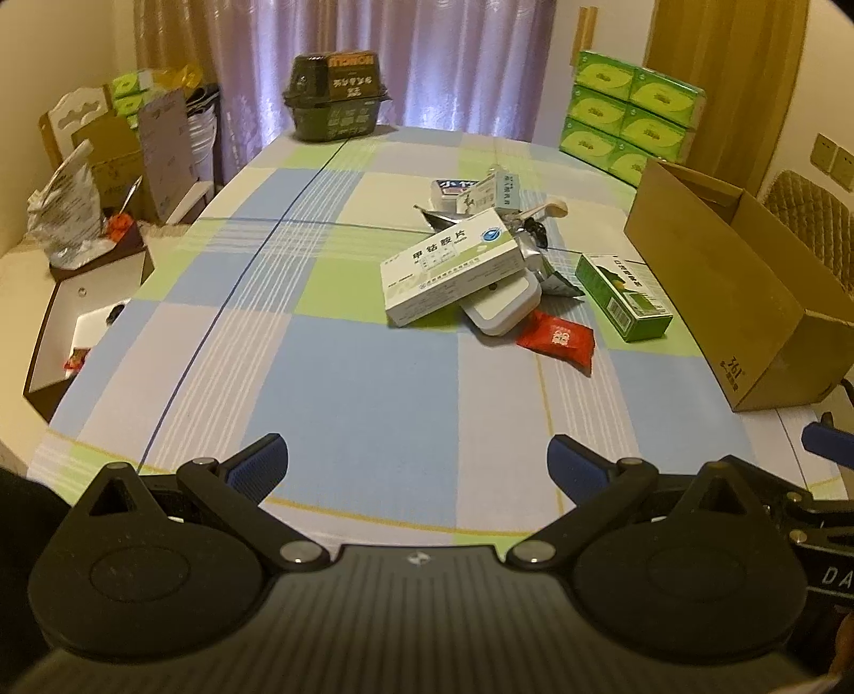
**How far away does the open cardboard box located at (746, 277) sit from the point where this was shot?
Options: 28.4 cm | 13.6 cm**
28.4 cm

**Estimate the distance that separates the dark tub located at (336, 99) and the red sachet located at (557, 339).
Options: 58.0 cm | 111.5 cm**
58.0 cm

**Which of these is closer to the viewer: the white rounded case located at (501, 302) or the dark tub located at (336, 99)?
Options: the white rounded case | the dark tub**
the white rounded case

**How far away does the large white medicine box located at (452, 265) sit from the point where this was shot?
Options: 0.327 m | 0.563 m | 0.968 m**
0.327 m

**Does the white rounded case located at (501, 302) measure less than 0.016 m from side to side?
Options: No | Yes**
No

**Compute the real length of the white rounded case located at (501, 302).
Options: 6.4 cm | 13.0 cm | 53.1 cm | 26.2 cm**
6.4 cm

